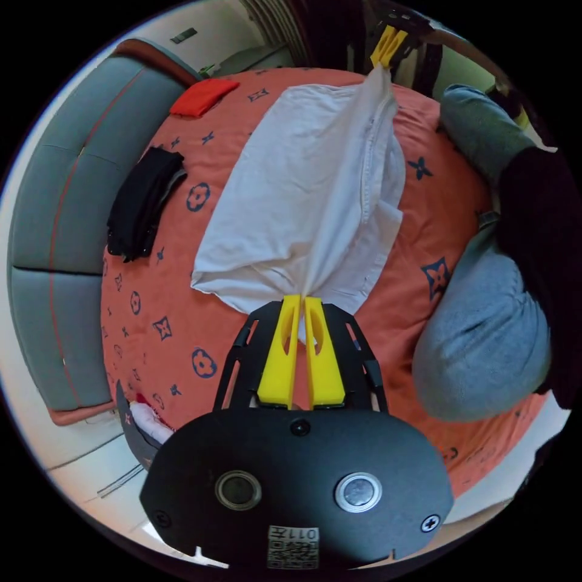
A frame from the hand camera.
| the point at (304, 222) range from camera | 27.3cm |
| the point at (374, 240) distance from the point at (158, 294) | 52.4cm |
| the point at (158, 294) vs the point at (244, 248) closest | the point at (244, 248) |
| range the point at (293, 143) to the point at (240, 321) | 37.3cm |
